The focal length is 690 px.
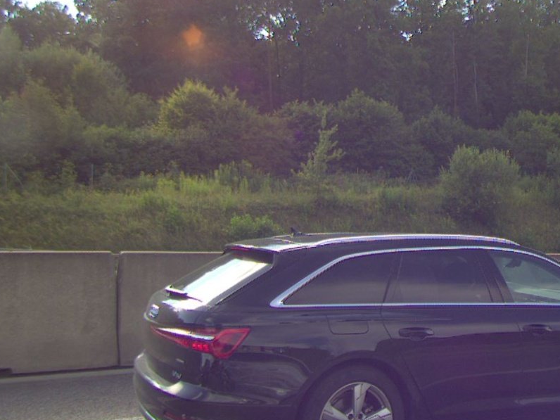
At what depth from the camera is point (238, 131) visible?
4064 cm

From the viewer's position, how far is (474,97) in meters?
73.7

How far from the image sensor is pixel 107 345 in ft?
24.9

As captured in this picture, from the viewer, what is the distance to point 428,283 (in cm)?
441

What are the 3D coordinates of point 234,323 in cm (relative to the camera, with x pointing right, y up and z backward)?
(-24, -61, -392)

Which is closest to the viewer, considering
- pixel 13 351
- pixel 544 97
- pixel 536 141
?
pixel 13 351

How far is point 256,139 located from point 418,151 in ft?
37.3

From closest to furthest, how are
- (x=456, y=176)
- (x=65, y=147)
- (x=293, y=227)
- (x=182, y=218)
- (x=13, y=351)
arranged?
1. (x=13, y=351)
2. (x=182, y=218)
3. (x=293, y=227)
4. (x=456, y=176)
5. (x=65, y=147)

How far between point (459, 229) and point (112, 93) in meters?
28.8

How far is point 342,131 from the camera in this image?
4442cm

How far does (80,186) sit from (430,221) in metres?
17.0

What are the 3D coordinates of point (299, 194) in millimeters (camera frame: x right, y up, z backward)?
(1023, 721, -34008)

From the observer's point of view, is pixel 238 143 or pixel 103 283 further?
pixel 238 143

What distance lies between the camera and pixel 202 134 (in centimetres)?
4035

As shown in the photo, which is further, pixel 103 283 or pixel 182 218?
pixel 182 218

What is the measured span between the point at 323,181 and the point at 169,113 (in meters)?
11.1

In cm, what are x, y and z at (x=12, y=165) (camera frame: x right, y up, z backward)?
(-1283, 205, -3625)

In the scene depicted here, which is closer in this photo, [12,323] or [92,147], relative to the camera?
[12,323]

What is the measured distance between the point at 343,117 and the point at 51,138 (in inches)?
670

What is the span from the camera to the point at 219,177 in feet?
123

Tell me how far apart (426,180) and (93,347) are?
38.9m

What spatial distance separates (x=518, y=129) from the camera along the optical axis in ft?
159

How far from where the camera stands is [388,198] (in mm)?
36177
